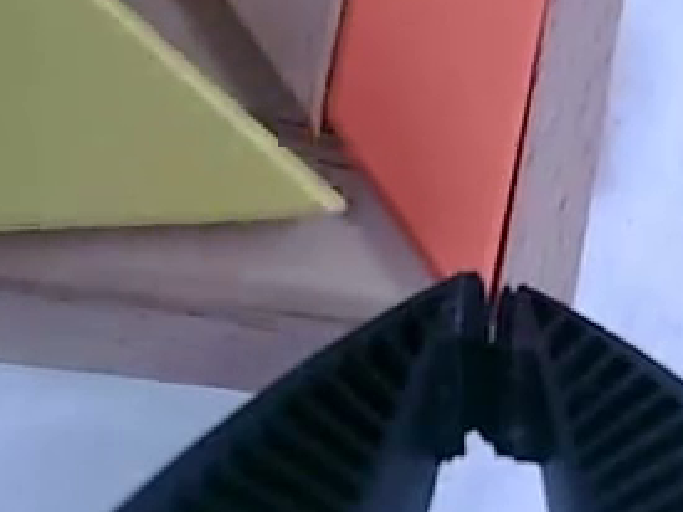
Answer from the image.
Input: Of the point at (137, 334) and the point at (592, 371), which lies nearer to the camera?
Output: the point at (592, 371)
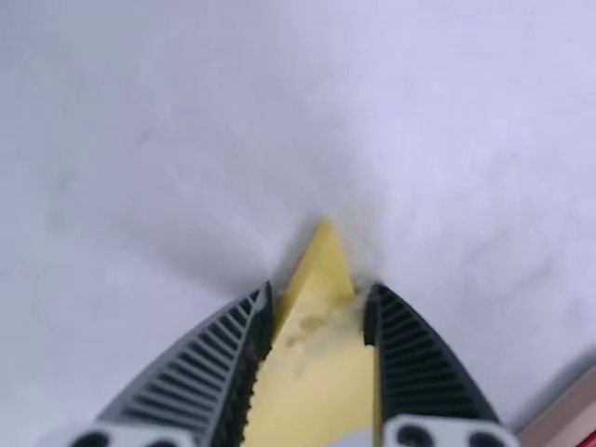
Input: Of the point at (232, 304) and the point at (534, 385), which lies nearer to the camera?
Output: the point at (232, 304)
